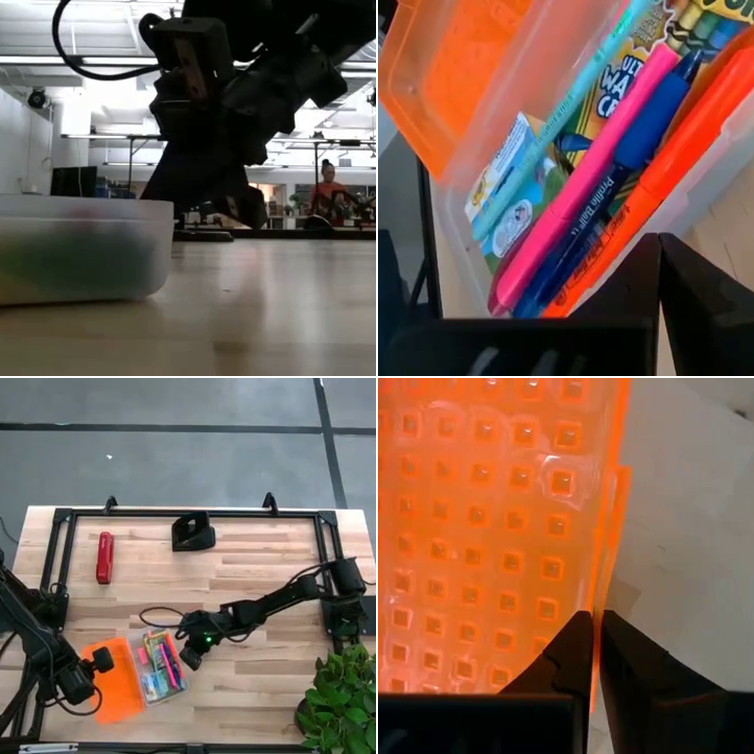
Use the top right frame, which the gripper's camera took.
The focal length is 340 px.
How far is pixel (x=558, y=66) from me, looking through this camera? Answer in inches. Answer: About 8.1 in.
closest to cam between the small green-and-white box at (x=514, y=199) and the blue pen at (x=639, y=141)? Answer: The blue pen.
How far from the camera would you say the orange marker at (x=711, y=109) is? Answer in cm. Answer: About 10.6 cm.
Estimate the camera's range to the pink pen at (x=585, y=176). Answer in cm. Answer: About 14.1 cm.
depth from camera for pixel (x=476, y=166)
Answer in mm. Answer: About 256 mm.
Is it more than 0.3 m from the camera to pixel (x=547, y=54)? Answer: No.
